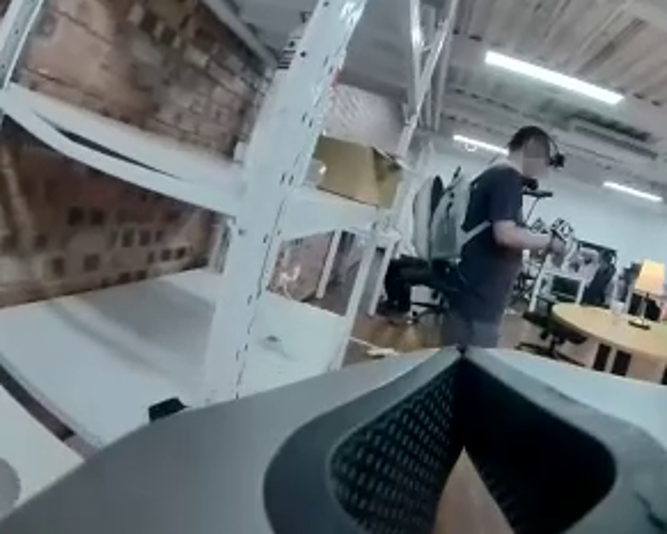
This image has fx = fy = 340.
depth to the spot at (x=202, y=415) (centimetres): 8
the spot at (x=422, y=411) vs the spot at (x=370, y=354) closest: spot at (x=422, y=411)
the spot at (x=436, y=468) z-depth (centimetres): 11
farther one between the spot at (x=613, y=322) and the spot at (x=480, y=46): spot at (x=480, y=46)
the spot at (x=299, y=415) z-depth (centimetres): 8
